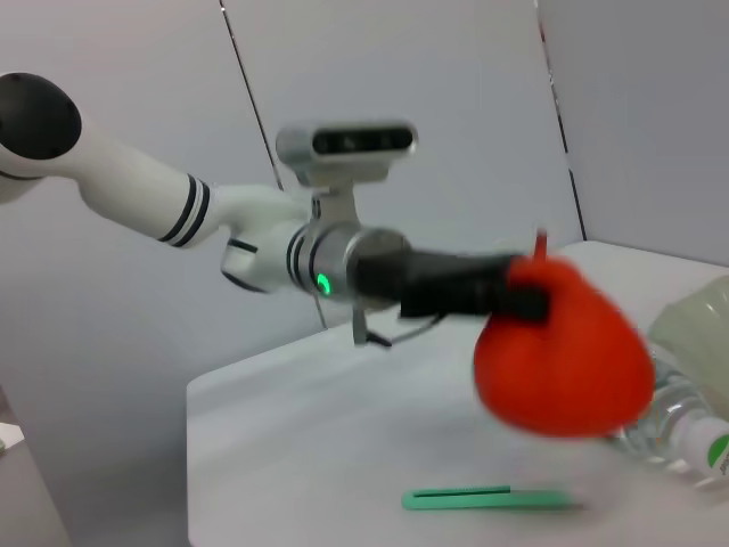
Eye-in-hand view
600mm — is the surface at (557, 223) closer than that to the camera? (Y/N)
N
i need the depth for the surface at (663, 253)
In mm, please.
861mm
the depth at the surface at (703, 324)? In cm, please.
55.1cm
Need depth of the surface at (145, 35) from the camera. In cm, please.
83.0cm
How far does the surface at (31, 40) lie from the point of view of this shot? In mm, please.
799mm
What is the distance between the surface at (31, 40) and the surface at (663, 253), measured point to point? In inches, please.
31.2in
